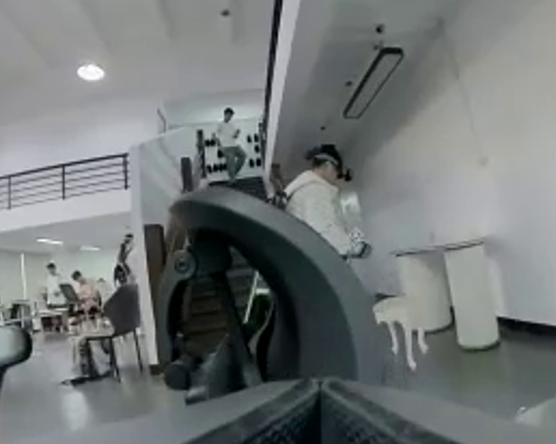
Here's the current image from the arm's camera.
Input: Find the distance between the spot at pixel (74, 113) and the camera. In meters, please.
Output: 6.55 m
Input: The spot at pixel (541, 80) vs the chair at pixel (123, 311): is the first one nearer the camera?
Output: Yes
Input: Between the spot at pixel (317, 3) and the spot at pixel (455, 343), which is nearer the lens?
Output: The spot at pixel (317, 3)
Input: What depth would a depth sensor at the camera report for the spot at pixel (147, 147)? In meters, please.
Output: 3.05 m
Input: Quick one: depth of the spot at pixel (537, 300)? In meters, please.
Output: 1.71 m
